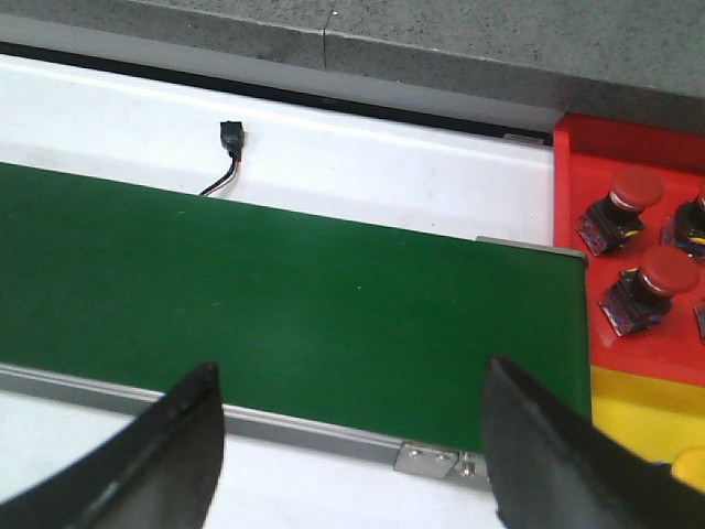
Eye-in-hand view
camera proximity the spot at (575, 399) vs the spot at (169, 436): The spot at (169, 436).
